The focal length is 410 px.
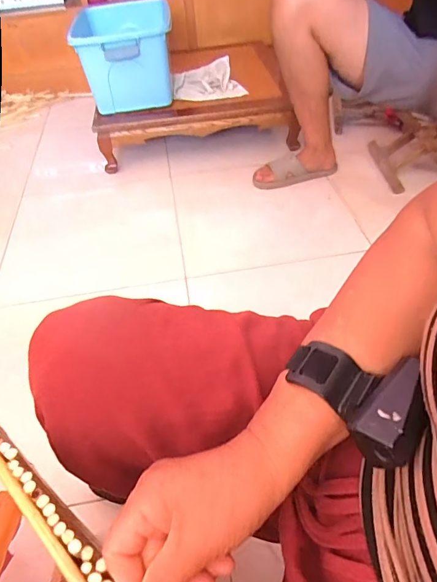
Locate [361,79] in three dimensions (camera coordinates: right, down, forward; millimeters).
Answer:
(393, -581, 1128)

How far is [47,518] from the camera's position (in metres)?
0.266

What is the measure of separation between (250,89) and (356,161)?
57.9 cm

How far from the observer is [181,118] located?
1.325m

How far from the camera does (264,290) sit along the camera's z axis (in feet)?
3.496

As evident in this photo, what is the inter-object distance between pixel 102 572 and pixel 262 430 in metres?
0.127

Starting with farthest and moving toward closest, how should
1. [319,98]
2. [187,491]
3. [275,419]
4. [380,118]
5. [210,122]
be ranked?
[380,118] > [210,122] > [319,98] > [275,419] > [187,491]

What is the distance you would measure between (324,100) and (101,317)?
1.124 metres

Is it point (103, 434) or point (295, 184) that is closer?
point (103, 434)

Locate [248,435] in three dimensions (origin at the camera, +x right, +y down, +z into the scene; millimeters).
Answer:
(20, 95, 268)

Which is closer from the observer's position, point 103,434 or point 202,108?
point 103,434

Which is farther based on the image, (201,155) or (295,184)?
(201,155)

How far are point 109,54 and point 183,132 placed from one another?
0.310 metres

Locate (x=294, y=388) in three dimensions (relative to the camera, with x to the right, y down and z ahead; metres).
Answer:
(0.050, 0.065, 0.272)

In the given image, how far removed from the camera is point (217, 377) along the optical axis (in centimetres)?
32.2

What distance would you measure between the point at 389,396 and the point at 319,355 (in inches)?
1.95

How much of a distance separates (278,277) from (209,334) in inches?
29.31

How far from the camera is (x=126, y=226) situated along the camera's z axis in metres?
1.514

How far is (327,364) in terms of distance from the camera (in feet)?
0.887

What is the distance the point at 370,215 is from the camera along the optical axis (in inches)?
49.22

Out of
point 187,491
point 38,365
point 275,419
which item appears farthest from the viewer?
point 38,365

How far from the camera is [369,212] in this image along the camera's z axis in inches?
49.45

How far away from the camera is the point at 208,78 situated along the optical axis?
57.28 inches
